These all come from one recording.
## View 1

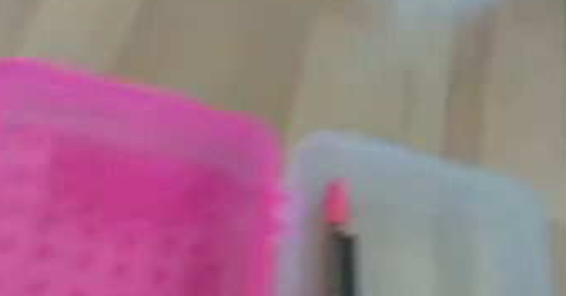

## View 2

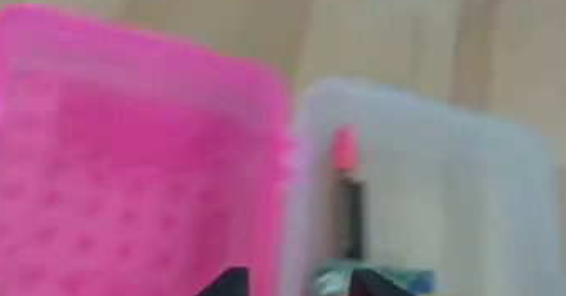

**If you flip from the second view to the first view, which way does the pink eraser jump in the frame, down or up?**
Down

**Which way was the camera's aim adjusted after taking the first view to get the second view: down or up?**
Down

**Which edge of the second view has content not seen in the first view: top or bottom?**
Bottom

